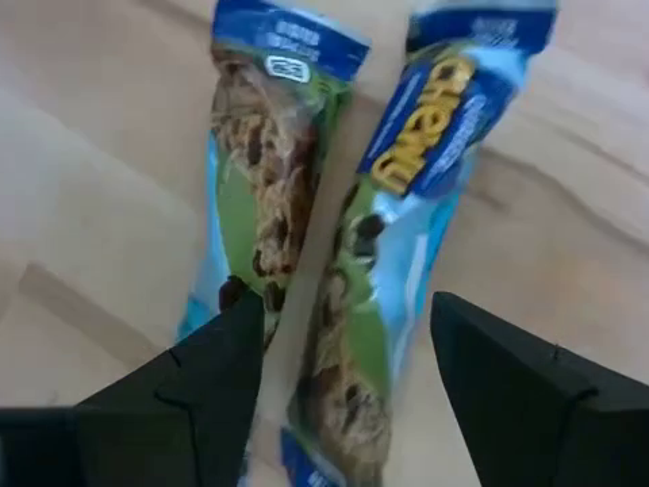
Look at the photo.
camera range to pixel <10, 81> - 0.140m.
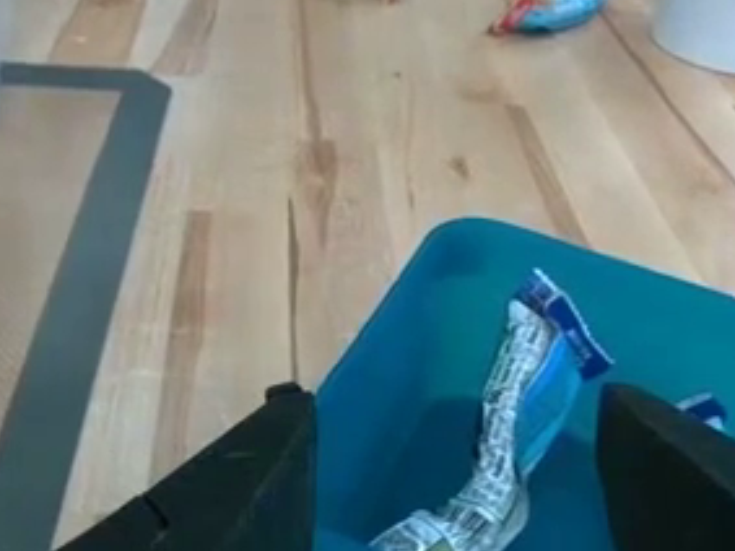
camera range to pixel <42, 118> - 0.418m.
